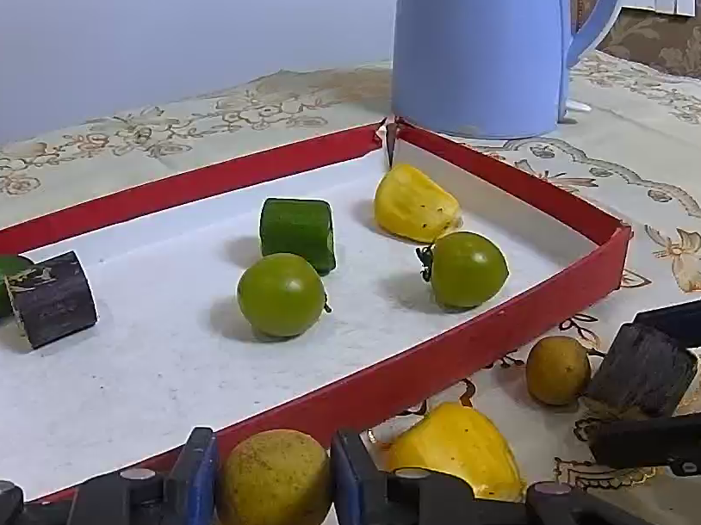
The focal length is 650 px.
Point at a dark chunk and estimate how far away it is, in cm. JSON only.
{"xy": [52, 300], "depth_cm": 26.0}
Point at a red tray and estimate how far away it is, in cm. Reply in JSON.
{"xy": [461, 359], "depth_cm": 22.8}
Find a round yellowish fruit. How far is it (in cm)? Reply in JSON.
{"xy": [273, 490], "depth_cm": 12.8}
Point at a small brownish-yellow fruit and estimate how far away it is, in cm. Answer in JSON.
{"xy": [557, 372], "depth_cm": 22.2}
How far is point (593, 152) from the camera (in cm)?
45.4
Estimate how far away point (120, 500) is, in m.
0.09
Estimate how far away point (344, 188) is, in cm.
39.6
